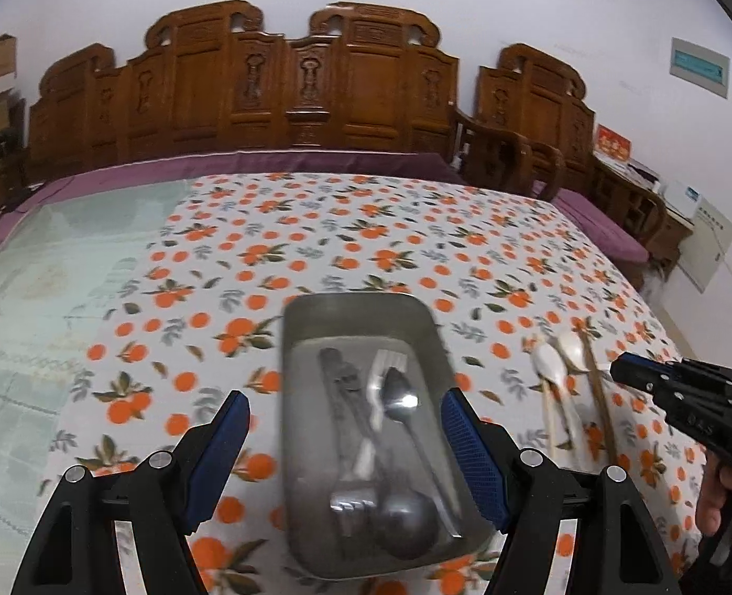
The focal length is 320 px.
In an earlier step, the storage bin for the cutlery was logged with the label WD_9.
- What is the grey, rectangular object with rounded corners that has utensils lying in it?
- It is a metal tray.
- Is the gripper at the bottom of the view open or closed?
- The gripper is open.
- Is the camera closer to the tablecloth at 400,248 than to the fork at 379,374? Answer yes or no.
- no
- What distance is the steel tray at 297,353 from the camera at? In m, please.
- roughly 0.277 m
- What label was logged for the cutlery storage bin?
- WD_9
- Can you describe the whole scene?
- A table covered with a white cloth printed with orange fruit and leaves holds a grey tray of metal cutlery, with more utensils lying to the right. Carved wooden seating stands behind the table against a pale wall. Black gripper fingers reach in from the bottom, and a hand holds another black device at the right edge.
